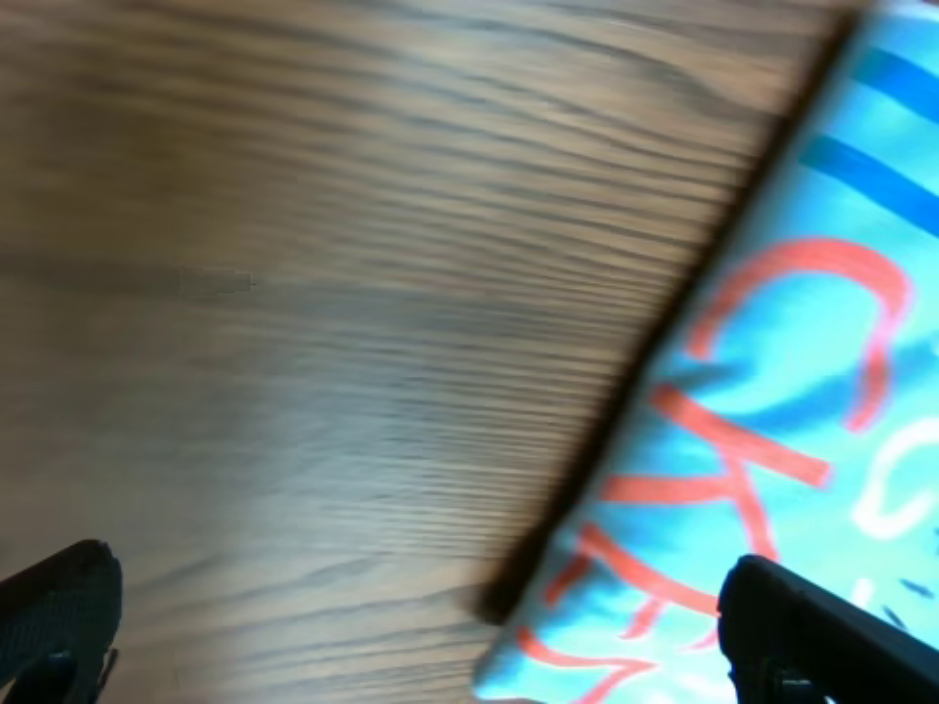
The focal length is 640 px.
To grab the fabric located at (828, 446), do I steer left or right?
right
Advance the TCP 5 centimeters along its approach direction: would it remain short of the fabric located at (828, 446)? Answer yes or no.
yes
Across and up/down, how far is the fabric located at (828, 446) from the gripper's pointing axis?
12.6 centimeters right, then 4.0 centimeters down
